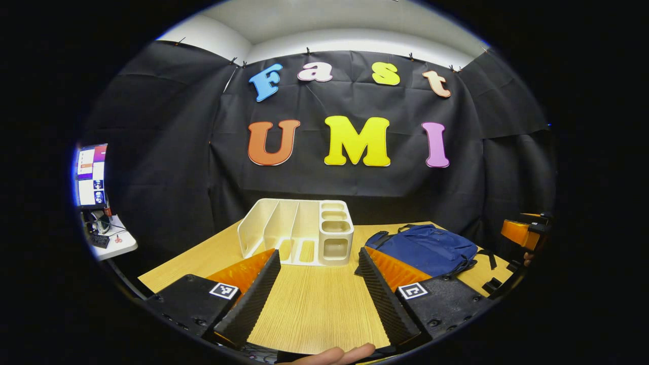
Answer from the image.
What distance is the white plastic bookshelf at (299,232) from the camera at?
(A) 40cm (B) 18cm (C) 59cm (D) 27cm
C

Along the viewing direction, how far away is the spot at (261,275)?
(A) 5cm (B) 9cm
B

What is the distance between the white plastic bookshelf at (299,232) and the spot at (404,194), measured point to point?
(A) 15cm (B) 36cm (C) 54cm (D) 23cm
C

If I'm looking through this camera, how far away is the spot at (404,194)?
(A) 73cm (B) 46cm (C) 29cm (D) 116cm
A

